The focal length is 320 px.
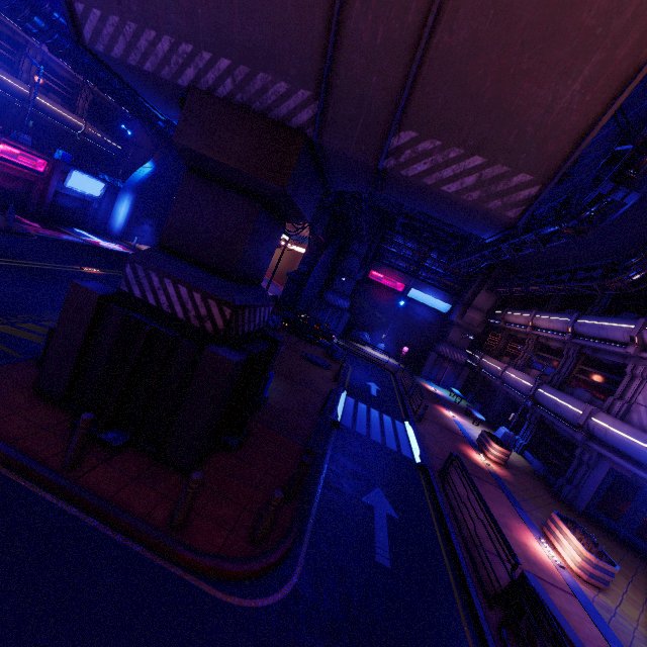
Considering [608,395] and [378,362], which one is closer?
[608,395]

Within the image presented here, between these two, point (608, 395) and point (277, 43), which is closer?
point (277, 43)

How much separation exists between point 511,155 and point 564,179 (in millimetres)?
8709

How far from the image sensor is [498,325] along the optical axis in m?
30.5

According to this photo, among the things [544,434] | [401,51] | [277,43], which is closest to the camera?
[401,51]

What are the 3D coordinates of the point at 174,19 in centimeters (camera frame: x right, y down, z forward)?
(-277, -563, 600)

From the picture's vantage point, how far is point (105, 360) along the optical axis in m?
7.12

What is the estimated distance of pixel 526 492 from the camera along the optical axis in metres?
14.6

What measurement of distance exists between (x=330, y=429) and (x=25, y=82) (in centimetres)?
3639

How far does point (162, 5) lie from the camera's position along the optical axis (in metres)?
5.91

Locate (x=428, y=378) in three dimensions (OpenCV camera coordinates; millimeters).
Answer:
(10390, 5471, 32125)

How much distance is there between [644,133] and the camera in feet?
28.7

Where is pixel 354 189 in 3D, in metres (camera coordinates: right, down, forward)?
(0.82, -3.54, 8.55)

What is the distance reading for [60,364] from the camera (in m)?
7.11

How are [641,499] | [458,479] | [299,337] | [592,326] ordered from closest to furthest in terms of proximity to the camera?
1. [458,479]
2. [641,499]
3. [592,326]
4. [299,337]

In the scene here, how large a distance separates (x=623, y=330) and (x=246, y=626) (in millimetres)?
19567

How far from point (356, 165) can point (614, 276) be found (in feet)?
48.7

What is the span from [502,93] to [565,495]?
18096mm

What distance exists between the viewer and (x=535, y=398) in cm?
2008

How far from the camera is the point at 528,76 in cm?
468

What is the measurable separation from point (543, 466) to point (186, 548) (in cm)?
1968

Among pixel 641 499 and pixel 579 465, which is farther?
pixel 579 465

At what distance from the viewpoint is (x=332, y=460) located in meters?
10.4
